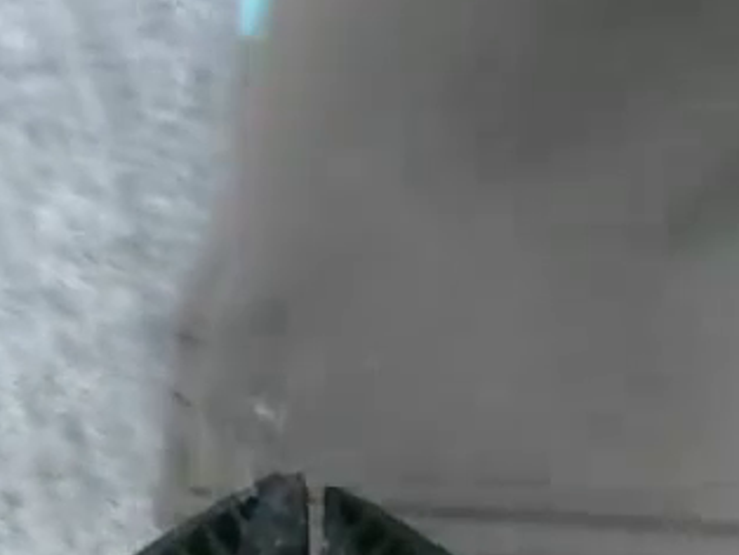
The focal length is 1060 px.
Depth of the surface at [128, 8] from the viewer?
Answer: Along the camera's viewing axis, the surface at [128, 8] is 18.3 cm out.
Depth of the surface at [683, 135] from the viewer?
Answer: Along the camera's viewing axis, the surface at [683, 135] is 17.9 cm out.
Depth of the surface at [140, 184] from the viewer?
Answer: Along the camera's viewing axis, the surface at [140, 184] is 19.4 cm out.
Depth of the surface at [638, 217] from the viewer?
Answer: Along the camera's viewing axis, the surface at [638, 217] is 18.5 cm out.
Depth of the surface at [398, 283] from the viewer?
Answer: Along the camera's viewing axis, the surface at [398, 283] is 19.0 cm out.
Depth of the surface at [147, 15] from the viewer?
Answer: Along the camera's viewing axis, the surface at [147, 15] is 18.3 cm out.
